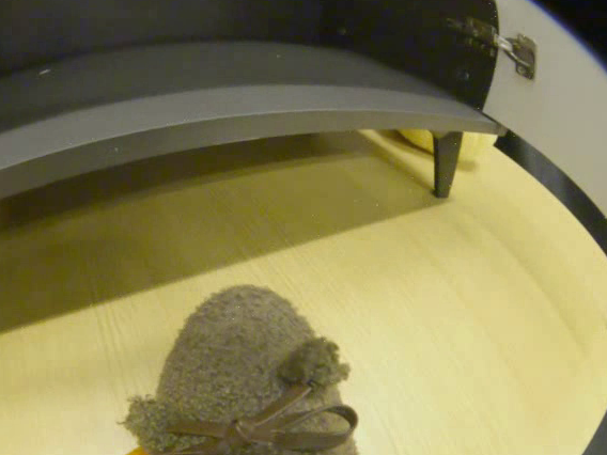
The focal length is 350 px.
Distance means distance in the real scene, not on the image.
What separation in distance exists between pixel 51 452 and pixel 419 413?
0.631ft

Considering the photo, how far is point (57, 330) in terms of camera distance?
0.142 meters

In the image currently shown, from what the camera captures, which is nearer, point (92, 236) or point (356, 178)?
point (92, 236)

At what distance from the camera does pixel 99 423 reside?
113 millimetres

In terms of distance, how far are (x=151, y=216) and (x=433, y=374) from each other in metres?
0.221

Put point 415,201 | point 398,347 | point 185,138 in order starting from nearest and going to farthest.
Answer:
point 185,138 < point 398,347 < point 415,201

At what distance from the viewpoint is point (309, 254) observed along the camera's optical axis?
0.230 m

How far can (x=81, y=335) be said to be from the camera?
14.5 centimetres

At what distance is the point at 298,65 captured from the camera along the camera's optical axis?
9.11 inches

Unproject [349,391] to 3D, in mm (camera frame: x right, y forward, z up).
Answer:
(31, 158, -91)

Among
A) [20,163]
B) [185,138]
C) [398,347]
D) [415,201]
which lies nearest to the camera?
[20,163]

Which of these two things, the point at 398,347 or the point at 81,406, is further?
the point at 398,347

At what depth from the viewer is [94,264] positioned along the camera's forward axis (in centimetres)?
18.2

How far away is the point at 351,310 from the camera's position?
202 mm

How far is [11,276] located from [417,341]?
26.5 centimetres

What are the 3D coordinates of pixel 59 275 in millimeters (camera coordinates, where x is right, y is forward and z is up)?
(-149, 169, -30)

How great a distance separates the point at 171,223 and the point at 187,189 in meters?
0.046

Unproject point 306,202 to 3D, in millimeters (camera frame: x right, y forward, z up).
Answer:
(3, 276, 23)

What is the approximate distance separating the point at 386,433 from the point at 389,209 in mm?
200

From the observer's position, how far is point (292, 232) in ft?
0.798

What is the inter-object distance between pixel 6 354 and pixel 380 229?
27.7cm

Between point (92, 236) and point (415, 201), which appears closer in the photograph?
point (92, 236)

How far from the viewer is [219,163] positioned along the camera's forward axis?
0.296 meters
